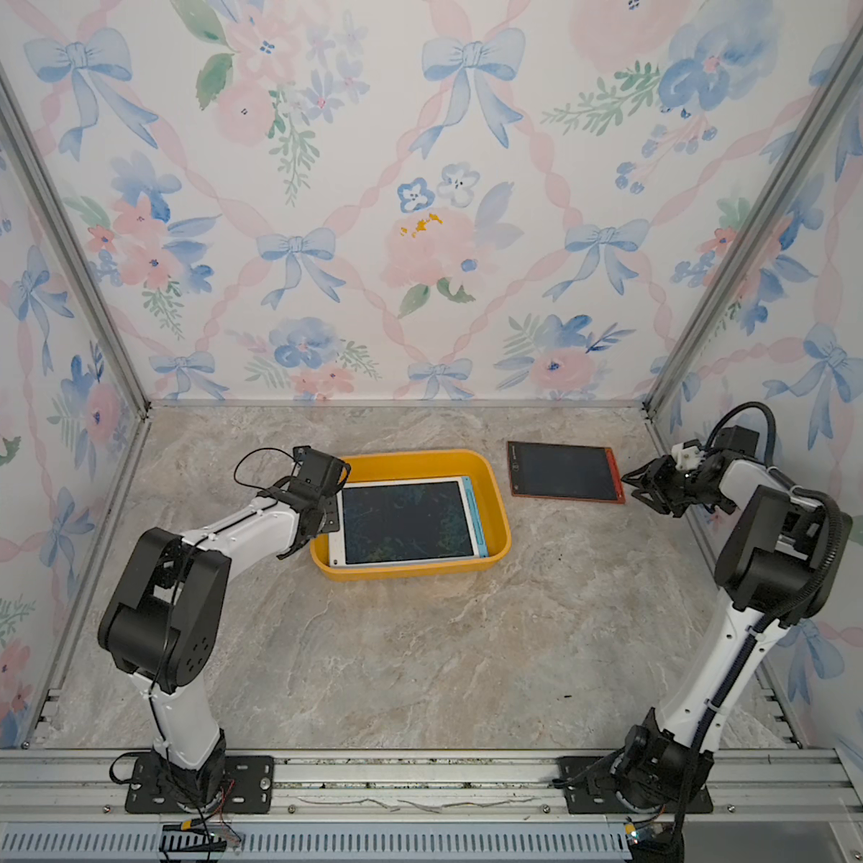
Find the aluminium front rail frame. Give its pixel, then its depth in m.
(326, 805), 0.743 m
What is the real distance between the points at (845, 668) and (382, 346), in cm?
93.2
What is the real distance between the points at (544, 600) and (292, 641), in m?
0.441
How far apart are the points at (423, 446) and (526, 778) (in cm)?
63.1
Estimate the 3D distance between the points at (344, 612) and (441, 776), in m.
0.285
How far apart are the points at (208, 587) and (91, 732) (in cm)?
50.0
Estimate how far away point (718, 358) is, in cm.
105.4
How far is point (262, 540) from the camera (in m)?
0.615
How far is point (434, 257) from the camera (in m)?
0.990
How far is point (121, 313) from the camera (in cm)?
108.1
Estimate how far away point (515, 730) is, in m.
0.807
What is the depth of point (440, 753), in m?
0.789
